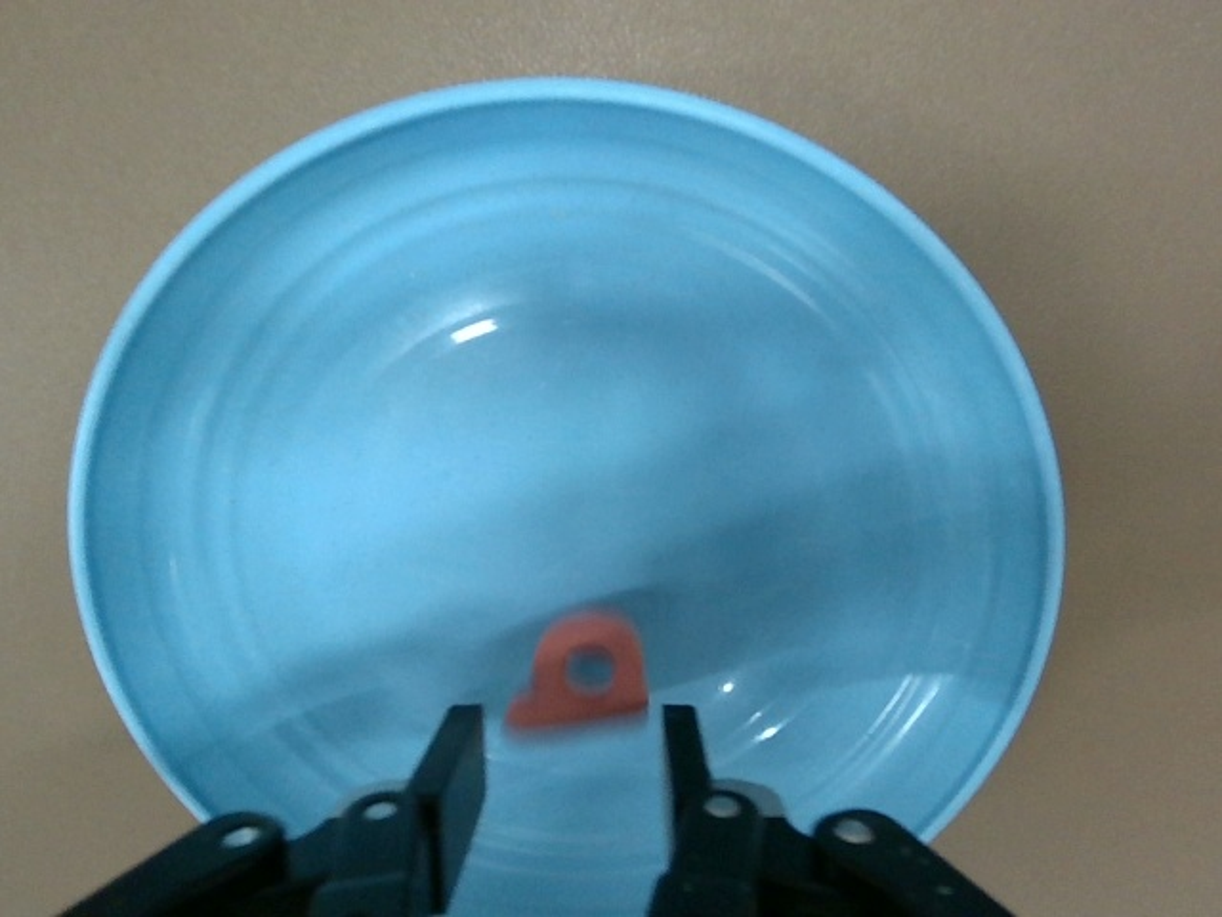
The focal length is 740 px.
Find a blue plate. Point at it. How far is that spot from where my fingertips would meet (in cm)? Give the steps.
Where the fingertips would meet: pixel (570, 746), depth ≈ 16.4 cm
Blue plate: pixel (516, 354), depth ≈ 15.4 cm
Forward = object depth - fingertip depth = 15.4 - 16.4 = -1.0 cm
Right of the fingertips ≈ -1.1 cm
Down from the fingertips ≈ -8.6 cm
Distance = √(forward² + right² + down²) = √((-1.0)² + (-1.1)² + (-8.6)²) = 8.7 cm
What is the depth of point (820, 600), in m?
0.170
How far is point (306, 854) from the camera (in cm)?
11.1
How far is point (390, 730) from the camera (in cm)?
17.7
